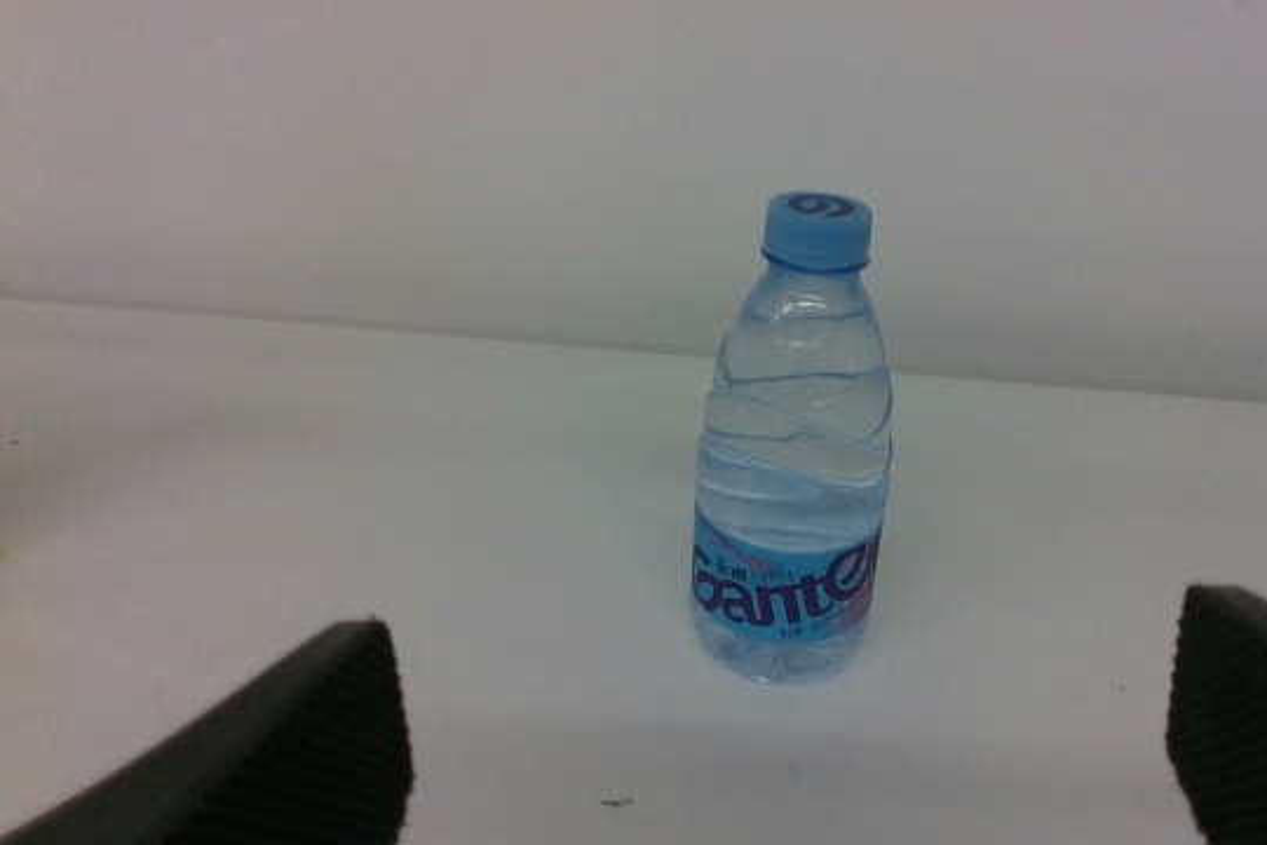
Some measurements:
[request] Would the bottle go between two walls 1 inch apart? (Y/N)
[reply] N.
